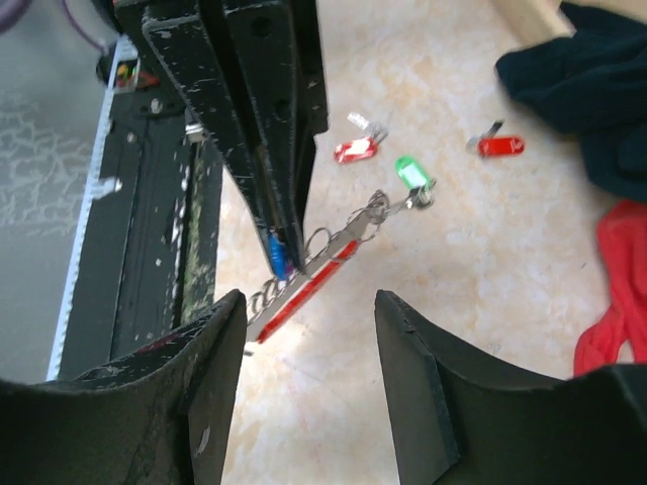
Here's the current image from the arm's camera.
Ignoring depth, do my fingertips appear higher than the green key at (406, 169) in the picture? No
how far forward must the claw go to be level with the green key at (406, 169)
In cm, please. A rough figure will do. 25 cm
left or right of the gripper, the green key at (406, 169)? Right
